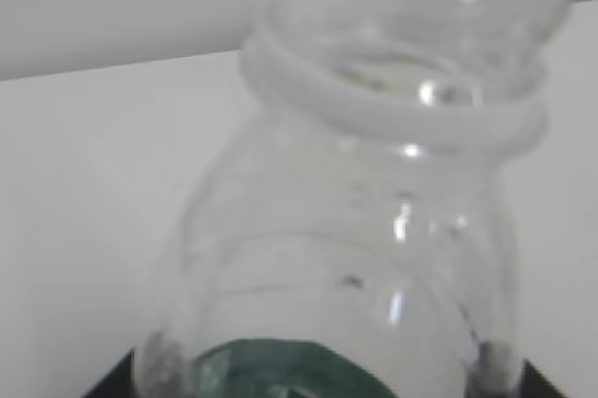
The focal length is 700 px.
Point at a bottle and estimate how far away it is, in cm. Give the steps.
Location: (390, 224)
Opposite edges: (189, 205), (513, 247)
Size in the image = √((513 - 189)² + (247 - 205)²) = 327 px
True size ≈ 13.6 cm
Depth = focal length · true size / size in the image = 700 · 13.6 / 327 = 29.1 cm
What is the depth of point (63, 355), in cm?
21.9
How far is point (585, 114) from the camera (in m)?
0.39
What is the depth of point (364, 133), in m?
0.34
